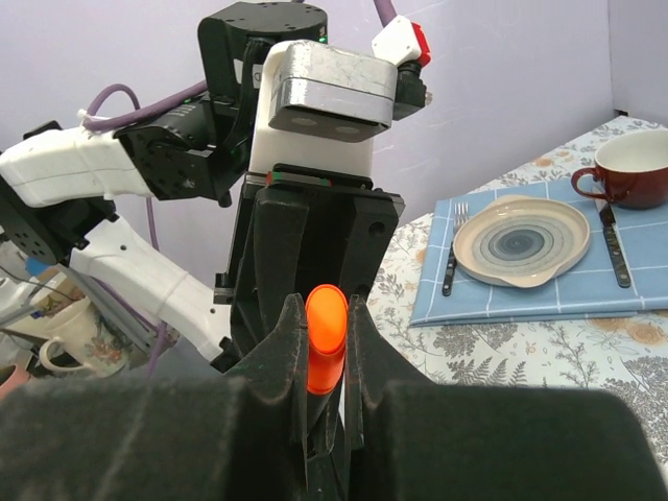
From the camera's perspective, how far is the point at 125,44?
0.58 metres

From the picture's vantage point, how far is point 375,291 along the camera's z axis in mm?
659

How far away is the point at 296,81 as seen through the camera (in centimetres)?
13.8

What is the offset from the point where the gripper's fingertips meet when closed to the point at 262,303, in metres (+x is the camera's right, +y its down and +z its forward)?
(-0.031, 0.002, 0.035)

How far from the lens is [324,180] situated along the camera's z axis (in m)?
0.19

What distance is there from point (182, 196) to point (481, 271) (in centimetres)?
41.6

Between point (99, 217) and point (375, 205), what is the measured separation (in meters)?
0.37

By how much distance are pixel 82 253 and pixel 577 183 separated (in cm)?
69.7

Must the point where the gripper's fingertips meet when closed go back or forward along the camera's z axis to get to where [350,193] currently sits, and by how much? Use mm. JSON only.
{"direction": "forward", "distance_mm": 35}

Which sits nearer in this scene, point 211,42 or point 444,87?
point 211,42

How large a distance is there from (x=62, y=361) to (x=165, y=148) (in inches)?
27.86

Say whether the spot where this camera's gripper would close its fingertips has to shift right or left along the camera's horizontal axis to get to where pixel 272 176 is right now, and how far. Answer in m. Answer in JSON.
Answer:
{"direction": "left", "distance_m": 0.025}

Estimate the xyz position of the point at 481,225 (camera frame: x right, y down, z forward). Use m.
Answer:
(0.234, -0.046, 0.651)

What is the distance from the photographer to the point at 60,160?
334mm

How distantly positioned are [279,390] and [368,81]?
0.11m

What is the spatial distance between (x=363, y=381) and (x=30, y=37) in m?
0.71

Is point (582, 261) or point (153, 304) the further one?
point (582, 261)

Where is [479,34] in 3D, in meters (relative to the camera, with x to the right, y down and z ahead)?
(0.249, -0.378, 0.697)

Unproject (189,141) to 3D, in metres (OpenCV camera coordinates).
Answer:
(-0.093, -0.073, 0.263)

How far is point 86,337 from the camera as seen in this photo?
75.1 centimetres

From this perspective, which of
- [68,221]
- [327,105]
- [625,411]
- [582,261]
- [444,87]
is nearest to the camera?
[625,411]

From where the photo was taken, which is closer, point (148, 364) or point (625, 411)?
point (625, 411)

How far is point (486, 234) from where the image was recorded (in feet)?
2.07

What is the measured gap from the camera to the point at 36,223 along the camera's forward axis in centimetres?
39.5

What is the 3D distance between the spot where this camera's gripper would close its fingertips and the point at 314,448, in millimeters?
87

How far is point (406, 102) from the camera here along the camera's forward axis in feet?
0.51

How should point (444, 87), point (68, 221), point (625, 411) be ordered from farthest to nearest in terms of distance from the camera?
point (444, 87) → point (68, 221) → point (625, 411)
